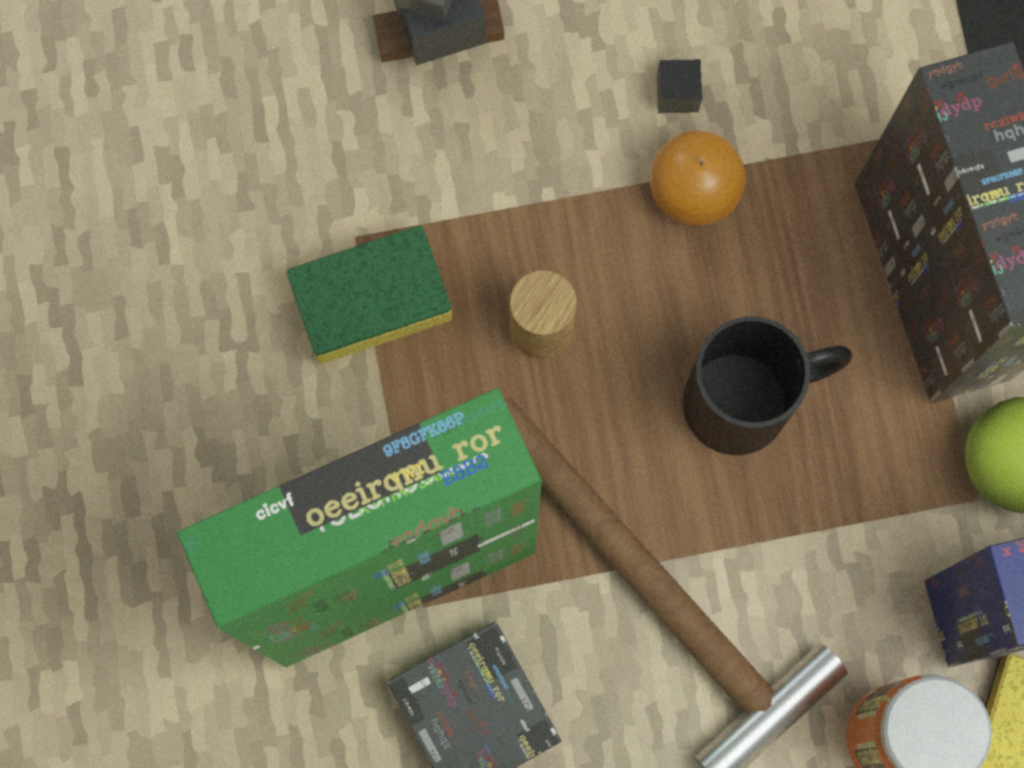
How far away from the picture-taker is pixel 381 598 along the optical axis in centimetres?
116.5

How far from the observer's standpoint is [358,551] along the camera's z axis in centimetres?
99.3

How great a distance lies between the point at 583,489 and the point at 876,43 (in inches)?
15.05

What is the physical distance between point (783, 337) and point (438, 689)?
0.314 metres

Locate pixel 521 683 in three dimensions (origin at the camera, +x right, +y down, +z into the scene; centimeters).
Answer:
(0.6, 19.2, 125.8)

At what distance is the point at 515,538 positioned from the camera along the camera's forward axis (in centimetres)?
117.9

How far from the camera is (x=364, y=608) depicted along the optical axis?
1.174 meters

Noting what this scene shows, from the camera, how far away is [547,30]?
4.523ft

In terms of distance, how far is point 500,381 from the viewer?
132.5cm

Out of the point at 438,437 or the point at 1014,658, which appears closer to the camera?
the point at 438,437

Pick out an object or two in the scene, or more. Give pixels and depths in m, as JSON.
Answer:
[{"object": "sponge", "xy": [370, 294], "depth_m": 1.305}, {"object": "hammer", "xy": [686, 617], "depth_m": 1.267}]

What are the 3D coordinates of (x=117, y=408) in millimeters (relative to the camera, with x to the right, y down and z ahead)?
(-265, 16, 1323)

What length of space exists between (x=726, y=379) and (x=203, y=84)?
1.367ft

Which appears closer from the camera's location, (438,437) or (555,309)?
(438,437)

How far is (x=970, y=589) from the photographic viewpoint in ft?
3.881

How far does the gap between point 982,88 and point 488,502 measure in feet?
1.279

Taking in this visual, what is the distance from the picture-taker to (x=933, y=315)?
4.113 feet

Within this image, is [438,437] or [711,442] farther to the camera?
[711,442]
